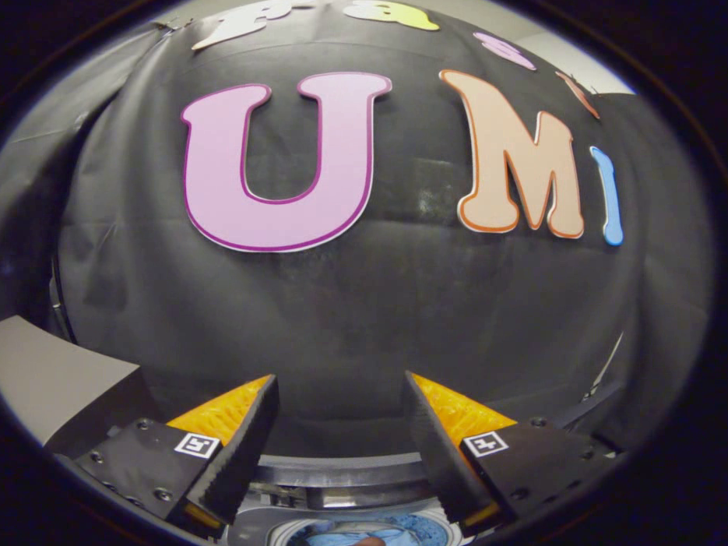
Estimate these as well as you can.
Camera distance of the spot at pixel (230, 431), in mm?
70 mm
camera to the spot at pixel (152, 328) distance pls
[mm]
311 mm
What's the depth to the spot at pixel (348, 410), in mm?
365 mm
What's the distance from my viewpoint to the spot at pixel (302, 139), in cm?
26.6 cm
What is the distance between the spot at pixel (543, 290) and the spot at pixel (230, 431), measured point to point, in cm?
46.0 cm
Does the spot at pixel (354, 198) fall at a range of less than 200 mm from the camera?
no
